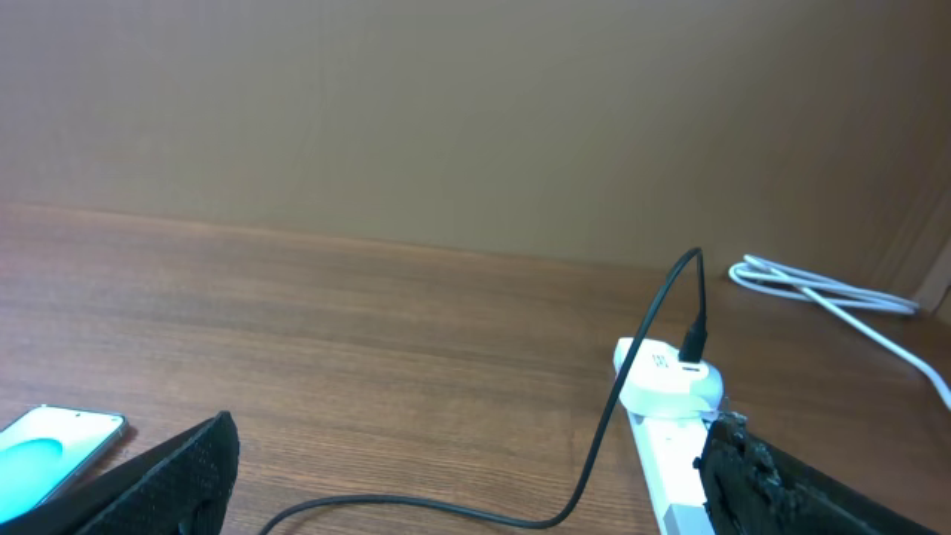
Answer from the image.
**Question:** Find: distance between gripper tips and the phone at (57, 437).
**Answer:** Approximately 13.4 inches.

